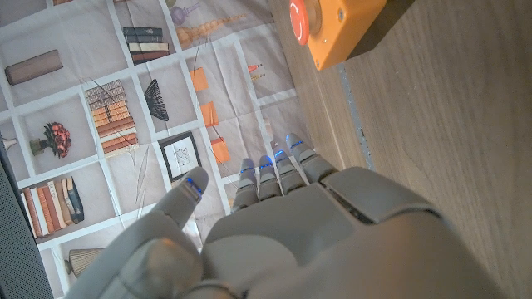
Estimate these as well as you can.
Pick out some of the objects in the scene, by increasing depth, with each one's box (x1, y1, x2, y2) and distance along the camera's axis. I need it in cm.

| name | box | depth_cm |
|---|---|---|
| orange emergency stop button | [290, 0, 310, 46] | 16.1 |
| bookshelf print curtain | [0, 0, 312, 297] | 52.1 |

